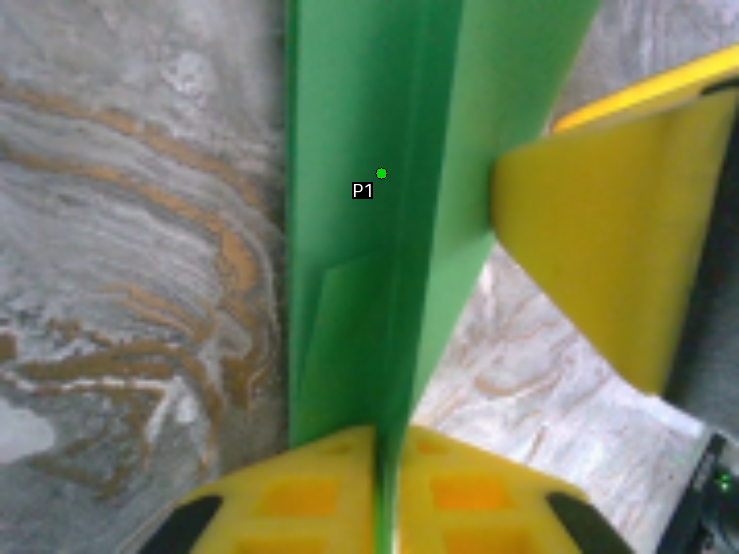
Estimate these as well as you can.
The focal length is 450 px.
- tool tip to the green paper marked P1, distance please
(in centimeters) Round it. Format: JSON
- {"value_cm": 5}
